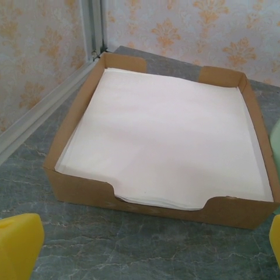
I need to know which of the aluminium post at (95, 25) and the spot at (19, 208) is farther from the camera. The aluminium post at (95, 25)
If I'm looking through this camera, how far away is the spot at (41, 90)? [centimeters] 40.5cm
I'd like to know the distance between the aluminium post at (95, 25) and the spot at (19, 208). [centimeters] 37.5cm
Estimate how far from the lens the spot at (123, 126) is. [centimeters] 26.4cm
